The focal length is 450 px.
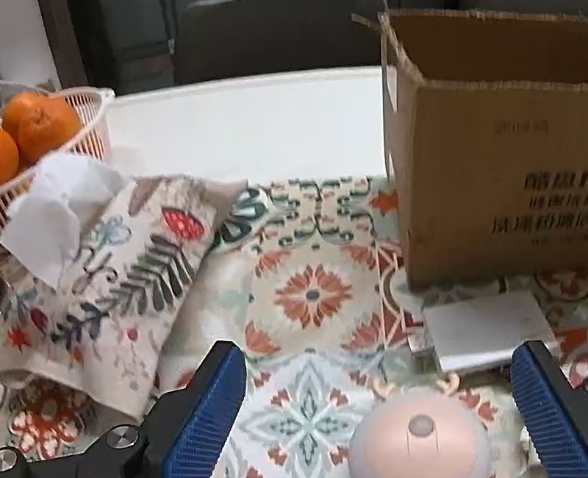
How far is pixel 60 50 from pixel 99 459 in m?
1.774

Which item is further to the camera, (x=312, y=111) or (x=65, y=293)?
(x=312, y=111)

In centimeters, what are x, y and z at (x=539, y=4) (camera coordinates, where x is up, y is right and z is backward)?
(44.8, 44.3, -67.7)

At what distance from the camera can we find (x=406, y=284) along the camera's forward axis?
30.5 centimetres

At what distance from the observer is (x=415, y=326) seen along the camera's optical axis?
278 mm

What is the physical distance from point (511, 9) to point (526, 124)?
66.9 cm

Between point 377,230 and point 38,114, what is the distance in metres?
0.340

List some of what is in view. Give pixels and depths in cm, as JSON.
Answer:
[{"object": "round pink-and-white gadget", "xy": [420, 459], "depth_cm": 18.2}, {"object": "flat white box", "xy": [490, 327], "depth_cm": 24.7}, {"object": "floral cover", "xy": [126, 261], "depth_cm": 28.0}, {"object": "open cardboard box", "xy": [553, 151], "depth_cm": 21.5}]

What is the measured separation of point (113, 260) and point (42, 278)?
5.0cm

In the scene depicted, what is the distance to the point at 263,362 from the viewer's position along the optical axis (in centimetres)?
27.5

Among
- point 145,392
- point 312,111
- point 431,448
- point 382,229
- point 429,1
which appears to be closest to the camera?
point 431,448

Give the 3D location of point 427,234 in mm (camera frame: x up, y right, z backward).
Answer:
(2, 80, -264)

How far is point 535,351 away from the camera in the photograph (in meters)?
0.096

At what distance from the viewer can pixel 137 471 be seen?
7.5 cm

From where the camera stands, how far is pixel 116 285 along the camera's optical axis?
0.265 meters

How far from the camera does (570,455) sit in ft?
0.221

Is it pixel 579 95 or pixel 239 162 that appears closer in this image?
pixel 579 95

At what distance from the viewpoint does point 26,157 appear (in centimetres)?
38.7
